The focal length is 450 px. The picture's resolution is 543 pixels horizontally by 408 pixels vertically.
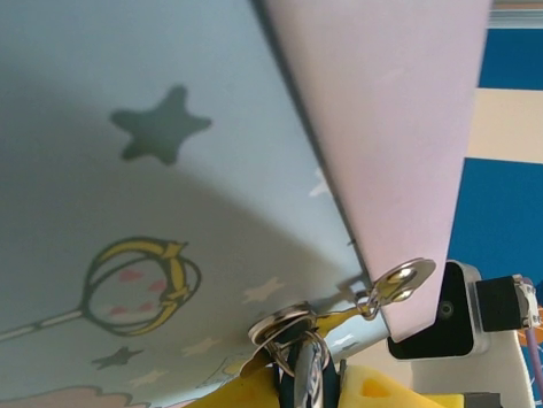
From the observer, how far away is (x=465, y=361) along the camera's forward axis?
18.8cm

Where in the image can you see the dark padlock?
(326,391)

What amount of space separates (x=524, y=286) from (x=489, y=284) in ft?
0.049

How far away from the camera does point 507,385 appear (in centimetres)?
17.4

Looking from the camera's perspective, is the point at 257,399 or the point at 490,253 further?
the point at 490,253

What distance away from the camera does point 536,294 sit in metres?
0.592

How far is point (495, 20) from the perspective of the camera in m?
0.679

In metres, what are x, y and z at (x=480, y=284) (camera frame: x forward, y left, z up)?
(0.189, -0.091, -0.035)

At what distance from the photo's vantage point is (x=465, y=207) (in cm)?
64.8

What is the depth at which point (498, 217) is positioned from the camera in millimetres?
629

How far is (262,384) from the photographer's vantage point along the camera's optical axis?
83 millimetres

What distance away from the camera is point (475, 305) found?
0.187 m

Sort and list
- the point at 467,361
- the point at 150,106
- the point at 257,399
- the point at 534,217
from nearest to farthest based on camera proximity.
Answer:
the point at 150,106, the point at 257,399, the point at 467,361, the point at 534,217

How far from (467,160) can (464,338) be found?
53.7 centimetres

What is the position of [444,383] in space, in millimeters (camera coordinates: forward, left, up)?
(190, -76, -79)

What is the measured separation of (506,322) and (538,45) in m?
0.636

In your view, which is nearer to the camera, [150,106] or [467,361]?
[150,106]

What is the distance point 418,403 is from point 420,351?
0.133 metres
